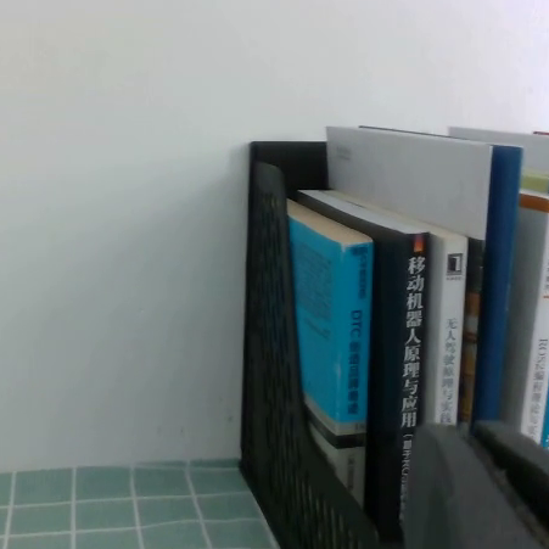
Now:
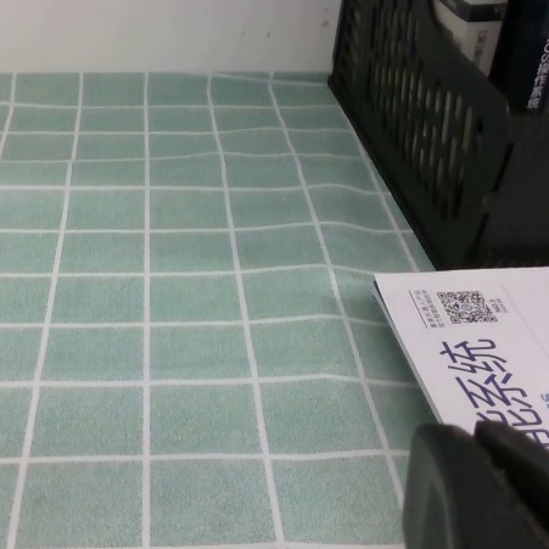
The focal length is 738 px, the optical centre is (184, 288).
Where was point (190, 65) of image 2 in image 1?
[114, 458]
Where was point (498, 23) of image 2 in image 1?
[362, 448]
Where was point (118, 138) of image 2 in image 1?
[46, 540]
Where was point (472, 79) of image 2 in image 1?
[348, 505]
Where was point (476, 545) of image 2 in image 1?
on the gripper
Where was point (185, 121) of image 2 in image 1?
[110, 516]
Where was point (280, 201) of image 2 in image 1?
out of view
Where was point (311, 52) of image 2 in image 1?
[221, 442]
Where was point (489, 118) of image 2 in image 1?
[364, 540]
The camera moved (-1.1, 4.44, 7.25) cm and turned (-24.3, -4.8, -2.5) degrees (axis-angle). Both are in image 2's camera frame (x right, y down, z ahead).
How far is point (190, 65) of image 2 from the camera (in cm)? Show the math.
Match in image 1: (114, 458)
Lens distortion: small
Without the rotation = (114, 458) rotated by (24.3, 4.8, 2.5) degrees = (177, 138)
Shift in y = 138 - 65 = 73 px
Pixels from centre = 138 - 288 = -150 px
Depth = (focal length × move down - pixels from centre × move ahead) / shift = (738 × 4.44 - (-150) × 7.25) / 73 = (3276.72 - (-1087.5)) / 73 = 4364.22 / 73 = 59.8 cm
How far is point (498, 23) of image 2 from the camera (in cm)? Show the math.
Match in image 1: (362, 448)
Lens distortion: small
Without the rotation = (362, 448) rotated by (24.3, 4.8, 2.5) degrees = (429, 139)
Shift in y = 139 - 23 = 116 px
Pixels from centre = 139 - 288 = -149 px
Depth = (focal length × move down - pixels from centre × move ahead) / shift = (738 × 4.44 - (-149) × 7.25) / 116 = (3276.72 - (-1080.25)) / 116 = 4356.97 / 116 = 37.6 cm
